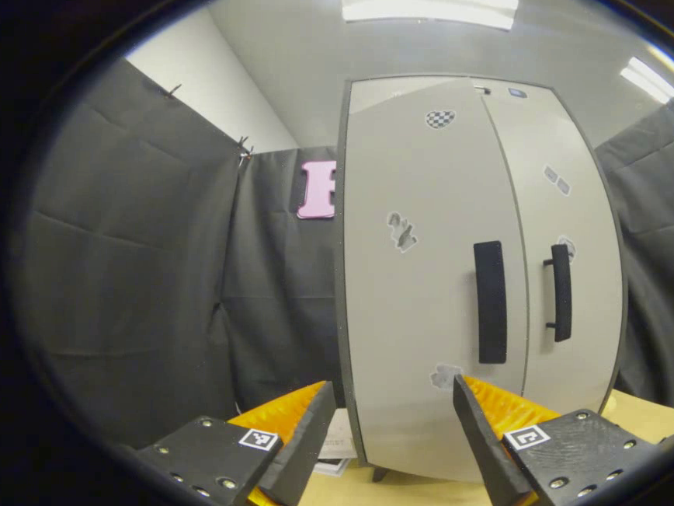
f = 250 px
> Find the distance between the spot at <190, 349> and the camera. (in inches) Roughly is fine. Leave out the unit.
31
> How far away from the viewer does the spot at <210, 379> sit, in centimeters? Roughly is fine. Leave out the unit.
80
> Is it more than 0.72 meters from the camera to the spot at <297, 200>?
yes
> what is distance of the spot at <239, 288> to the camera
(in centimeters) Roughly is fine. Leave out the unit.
102
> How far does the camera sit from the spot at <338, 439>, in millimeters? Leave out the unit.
523
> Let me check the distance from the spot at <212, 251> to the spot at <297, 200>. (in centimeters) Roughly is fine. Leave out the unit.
46
